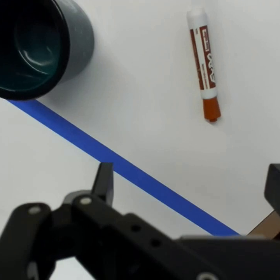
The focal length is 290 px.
How far does the camera sit from the marker seen at (204, 65), in inches? Round it. Leave out the unit. Answer: 12
Using depth, how far is the marker seen at (204, 65) from the spot at pixel (39, 155), in inches? Round it. Leave out the unit. Answer: 9
Seen from the camera, which is farther off, the spot at pixel (39, 155) or the spot at pixel (248, 253)? Answer: spot at pixel (39, 155)
Which is further off, the spot at pixel (136, 90) or the mug seen at (81, 43)? Answer: spot at pixel (136, 90)
The spot at pixel (246, 221) — depth, in inches? Round it. Leave out the unit. Answer: 15
i need the depth for the spot at pixel (70, 65)
I need it in inches. Round it. Leave out the unit. Answer: 10
The spot at pixel (95, 149) or the spot at pixel (118, 220): which one is nearer the camera? Answer: spot at pixel (118, 220)
